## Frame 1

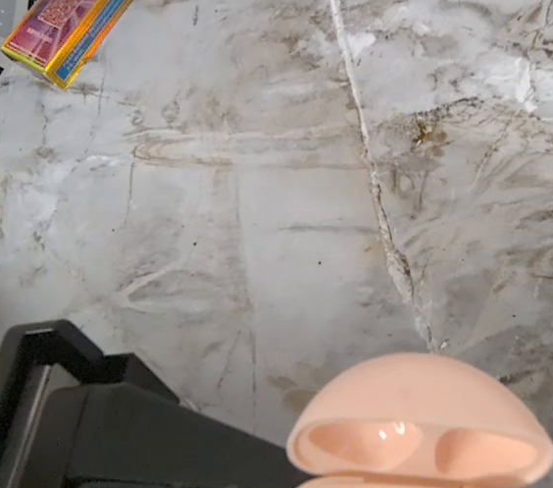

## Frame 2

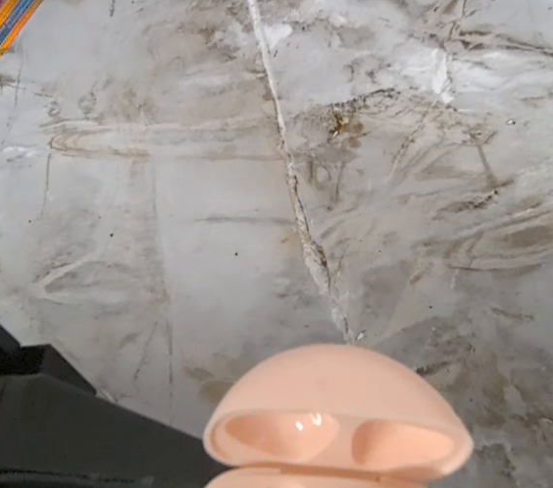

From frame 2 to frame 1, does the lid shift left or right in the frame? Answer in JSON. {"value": "right"}
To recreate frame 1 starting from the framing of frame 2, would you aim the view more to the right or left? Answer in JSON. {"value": "left"}
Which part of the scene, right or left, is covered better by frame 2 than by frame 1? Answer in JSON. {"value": "right"}
